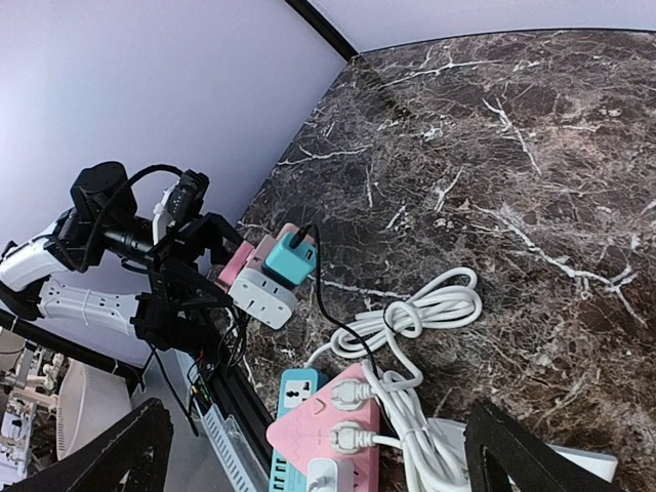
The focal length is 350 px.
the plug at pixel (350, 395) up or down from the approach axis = down
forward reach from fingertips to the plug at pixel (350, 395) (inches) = 5.7
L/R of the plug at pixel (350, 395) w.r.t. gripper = right
